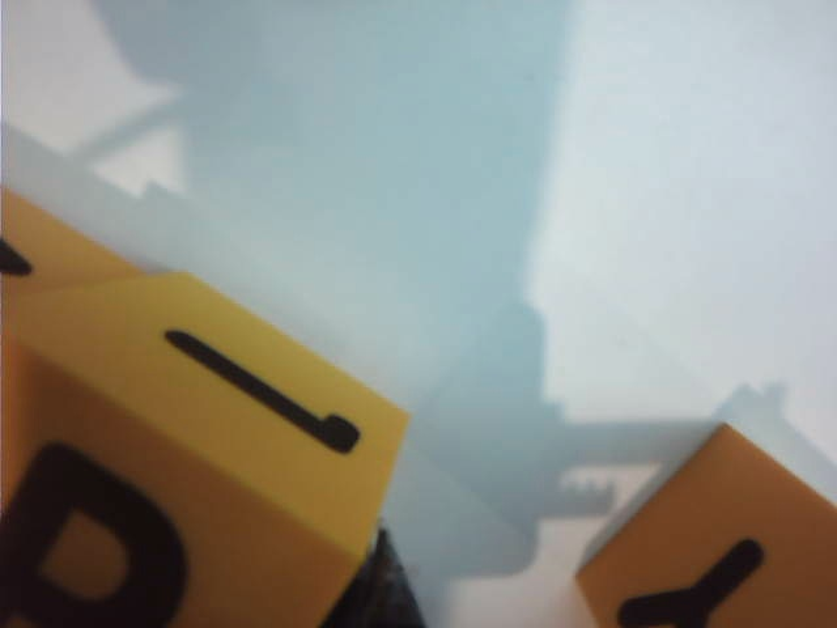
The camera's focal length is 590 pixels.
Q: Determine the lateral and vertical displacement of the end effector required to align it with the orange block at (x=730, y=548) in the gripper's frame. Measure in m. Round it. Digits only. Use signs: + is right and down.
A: 0.07, 0.02
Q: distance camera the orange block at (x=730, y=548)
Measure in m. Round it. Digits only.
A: 0.12
